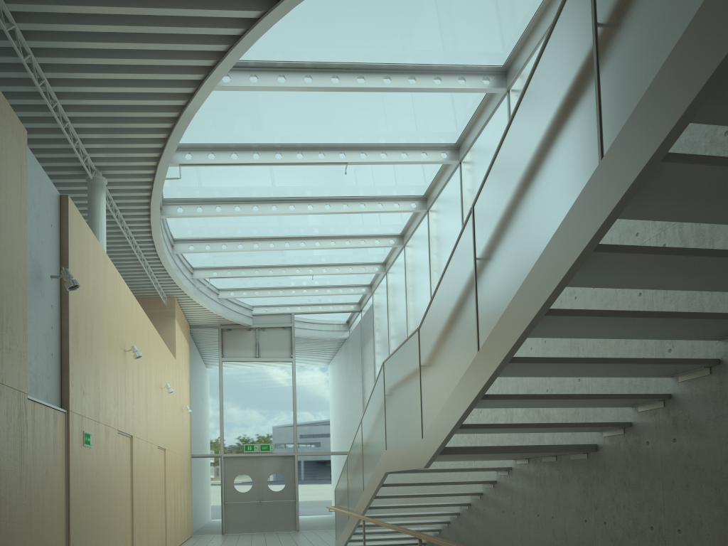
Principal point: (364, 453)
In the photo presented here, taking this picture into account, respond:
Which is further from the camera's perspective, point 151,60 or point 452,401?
point 151,60

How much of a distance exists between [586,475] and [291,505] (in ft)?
38.9

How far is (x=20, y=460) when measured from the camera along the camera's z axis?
4467 millimetres

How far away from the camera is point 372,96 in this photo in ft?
24.2

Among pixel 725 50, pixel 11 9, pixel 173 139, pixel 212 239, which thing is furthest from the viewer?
pixel 212 239

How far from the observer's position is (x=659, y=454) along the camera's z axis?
14.9ft

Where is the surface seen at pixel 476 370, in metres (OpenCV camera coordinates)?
(0.73, -0.54, 3.93)

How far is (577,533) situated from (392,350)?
844 centimetres

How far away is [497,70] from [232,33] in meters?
3.31

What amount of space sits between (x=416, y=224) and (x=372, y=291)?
171 inches

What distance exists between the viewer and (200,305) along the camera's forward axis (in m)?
14.3

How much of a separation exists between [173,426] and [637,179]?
455 inches

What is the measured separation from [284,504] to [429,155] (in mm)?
10213

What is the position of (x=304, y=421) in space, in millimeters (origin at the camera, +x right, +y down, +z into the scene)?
(-1650, -905, 16786)

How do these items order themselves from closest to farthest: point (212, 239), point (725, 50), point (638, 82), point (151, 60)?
point (725, 50), point (638, 82), point (151, 60), point (212, 239)

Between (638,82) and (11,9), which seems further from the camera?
(11,9)

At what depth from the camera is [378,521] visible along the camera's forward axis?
6.71 m

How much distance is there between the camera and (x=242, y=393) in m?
16.5

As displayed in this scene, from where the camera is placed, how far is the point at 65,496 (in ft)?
18.3

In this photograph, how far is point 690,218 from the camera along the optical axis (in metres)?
2.78

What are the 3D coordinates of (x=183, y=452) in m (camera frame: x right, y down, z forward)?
(-4.28, -0.03, 14.29)

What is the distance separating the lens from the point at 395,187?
9959 mm

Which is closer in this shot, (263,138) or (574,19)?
(574,19)
